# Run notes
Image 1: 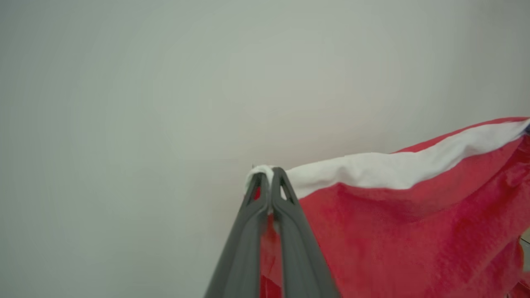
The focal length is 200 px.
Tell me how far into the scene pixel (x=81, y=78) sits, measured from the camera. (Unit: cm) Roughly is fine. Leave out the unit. 19
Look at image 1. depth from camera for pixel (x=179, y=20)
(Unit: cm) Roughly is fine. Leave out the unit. 21
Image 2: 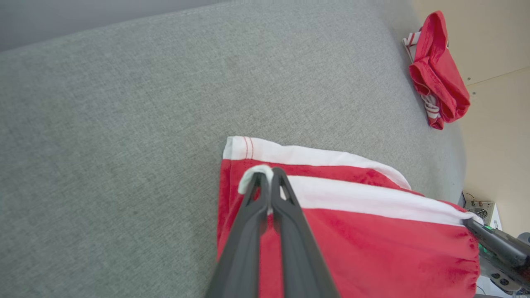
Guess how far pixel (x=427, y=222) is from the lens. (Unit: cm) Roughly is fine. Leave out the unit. 22
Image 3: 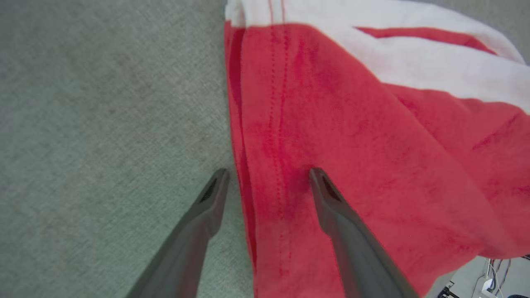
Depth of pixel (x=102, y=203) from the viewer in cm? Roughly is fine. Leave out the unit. 9
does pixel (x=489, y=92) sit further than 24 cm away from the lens no
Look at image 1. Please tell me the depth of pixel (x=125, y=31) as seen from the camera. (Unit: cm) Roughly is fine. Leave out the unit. 19
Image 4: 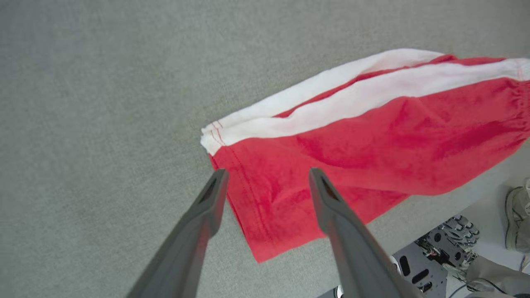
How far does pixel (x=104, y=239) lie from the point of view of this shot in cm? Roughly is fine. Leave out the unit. 16
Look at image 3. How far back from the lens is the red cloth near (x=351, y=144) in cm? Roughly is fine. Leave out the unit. 11
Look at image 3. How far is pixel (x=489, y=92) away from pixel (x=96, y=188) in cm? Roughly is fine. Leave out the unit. 24
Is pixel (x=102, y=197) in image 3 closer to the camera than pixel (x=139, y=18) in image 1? yes
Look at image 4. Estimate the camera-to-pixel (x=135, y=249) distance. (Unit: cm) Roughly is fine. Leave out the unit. 17
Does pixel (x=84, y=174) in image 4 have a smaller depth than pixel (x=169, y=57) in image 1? yes
